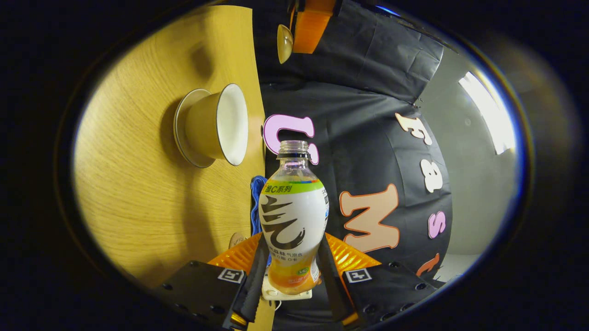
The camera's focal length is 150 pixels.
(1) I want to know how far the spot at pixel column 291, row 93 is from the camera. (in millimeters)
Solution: 760 mm.
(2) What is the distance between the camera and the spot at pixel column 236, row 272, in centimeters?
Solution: 6.1 cm.
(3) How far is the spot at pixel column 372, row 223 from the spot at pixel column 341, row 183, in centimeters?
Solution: 27.3 cm.
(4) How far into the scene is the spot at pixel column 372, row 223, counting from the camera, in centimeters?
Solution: 58.0 cm.
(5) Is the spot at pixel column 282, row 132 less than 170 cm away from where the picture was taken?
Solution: Yes.
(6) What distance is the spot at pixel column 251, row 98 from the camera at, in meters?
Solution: 0.493 m.
